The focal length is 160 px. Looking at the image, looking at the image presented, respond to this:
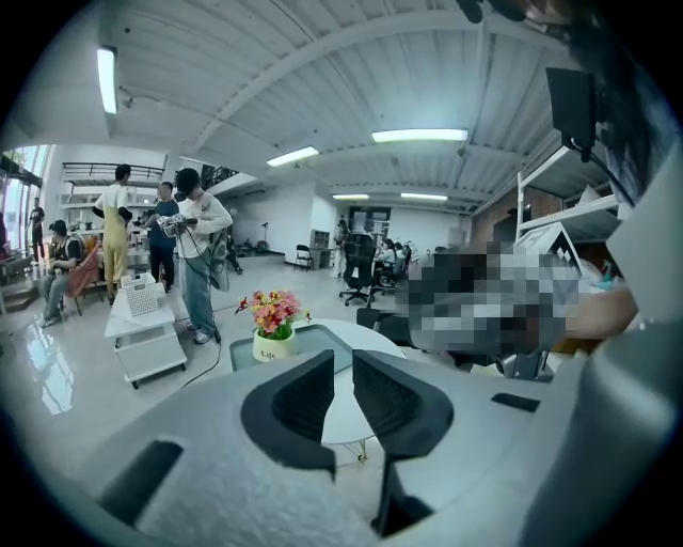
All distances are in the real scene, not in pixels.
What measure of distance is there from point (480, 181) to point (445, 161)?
1197mm

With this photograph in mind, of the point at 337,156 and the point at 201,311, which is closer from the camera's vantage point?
the point at 201,311

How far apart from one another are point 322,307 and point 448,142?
3470 millimetres

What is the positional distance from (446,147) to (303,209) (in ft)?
13.857

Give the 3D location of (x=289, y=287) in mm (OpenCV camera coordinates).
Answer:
(-1055, 312, 3203)

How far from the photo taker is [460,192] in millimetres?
3580

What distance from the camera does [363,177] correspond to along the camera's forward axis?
165.31 inches

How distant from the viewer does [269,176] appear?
4166 mm

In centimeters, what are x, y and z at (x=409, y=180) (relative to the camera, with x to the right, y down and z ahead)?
(186.3, -254.2, 385.7)

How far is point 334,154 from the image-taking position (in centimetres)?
295.9

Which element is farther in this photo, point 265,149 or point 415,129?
point 265,149

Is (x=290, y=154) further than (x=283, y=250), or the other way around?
(x=283, y=250)

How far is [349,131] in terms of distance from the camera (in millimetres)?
2235

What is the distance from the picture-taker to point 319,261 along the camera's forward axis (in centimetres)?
517.5

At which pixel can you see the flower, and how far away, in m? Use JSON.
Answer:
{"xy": [274, 327], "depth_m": 0.343}

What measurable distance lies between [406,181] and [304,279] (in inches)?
151.15

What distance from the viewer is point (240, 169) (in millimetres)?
3379

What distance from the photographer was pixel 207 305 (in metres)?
1.201
